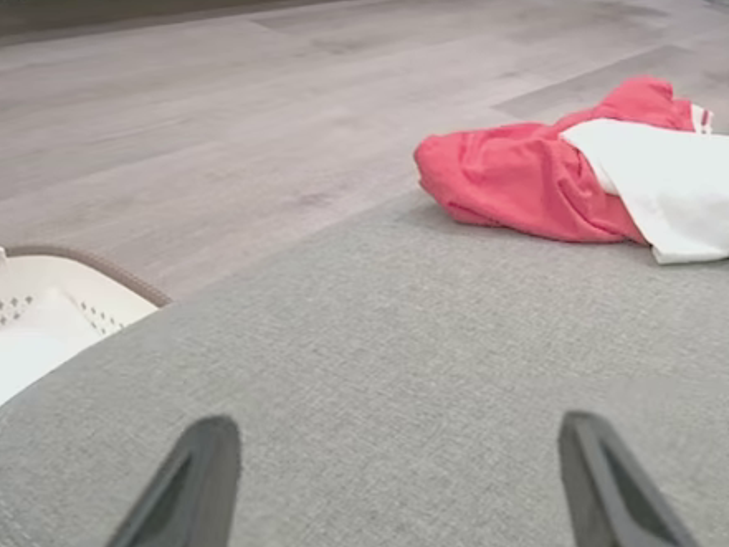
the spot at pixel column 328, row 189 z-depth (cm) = 135.5
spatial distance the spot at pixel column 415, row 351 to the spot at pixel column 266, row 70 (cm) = 161.9
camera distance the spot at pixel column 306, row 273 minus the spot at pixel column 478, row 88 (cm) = -157.0
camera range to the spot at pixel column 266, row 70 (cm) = 185.6
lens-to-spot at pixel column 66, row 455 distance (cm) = 28.1
